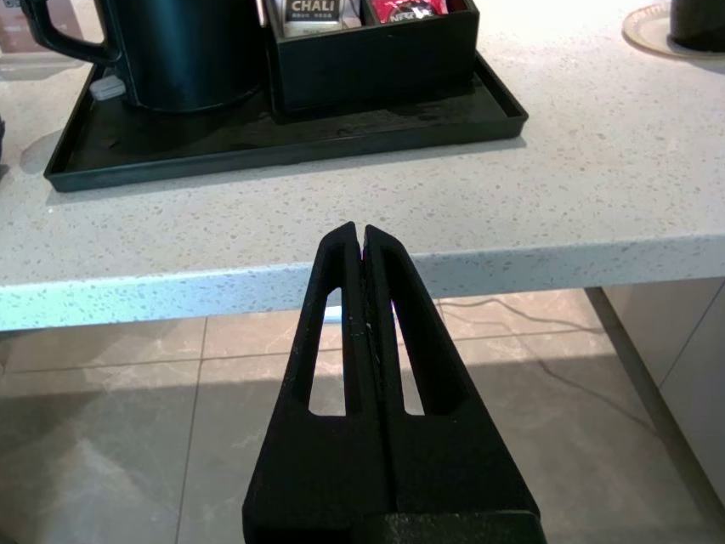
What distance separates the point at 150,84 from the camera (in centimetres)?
44.8

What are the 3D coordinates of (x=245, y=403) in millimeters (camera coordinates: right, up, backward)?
(-274, -305, -1291)

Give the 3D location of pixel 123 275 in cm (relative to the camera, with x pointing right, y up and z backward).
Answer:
(-14.3, -0.2, -32.5)

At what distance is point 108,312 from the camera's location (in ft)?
1.101

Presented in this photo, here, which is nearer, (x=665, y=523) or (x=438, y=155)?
(x=438, y=155)

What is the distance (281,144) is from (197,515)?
0.974 metres

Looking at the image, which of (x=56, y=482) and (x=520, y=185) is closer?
(x=520, y=185)

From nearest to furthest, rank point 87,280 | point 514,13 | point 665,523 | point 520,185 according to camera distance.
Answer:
point 87,280 → point 520,185 → point 514,13 → point 665,523

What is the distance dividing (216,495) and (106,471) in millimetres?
263

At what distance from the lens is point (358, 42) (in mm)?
445

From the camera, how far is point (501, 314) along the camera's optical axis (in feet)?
4.688

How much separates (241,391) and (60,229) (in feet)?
3.304

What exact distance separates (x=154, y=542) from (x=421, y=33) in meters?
1.076

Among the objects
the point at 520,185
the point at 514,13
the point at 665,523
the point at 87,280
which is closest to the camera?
the point at 87,280

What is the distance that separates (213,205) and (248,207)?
2.5 cm

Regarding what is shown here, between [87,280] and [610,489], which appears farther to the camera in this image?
[610,489]

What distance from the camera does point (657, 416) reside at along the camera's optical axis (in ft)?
4.084

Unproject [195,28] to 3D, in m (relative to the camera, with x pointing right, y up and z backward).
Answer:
(-0.130, 0.190, -0.427)

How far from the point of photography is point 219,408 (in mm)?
1282

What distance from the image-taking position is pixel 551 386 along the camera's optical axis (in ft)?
4.240

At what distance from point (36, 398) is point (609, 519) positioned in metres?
1.295

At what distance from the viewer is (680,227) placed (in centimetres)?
36.0

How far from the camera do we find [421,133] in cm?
41.8
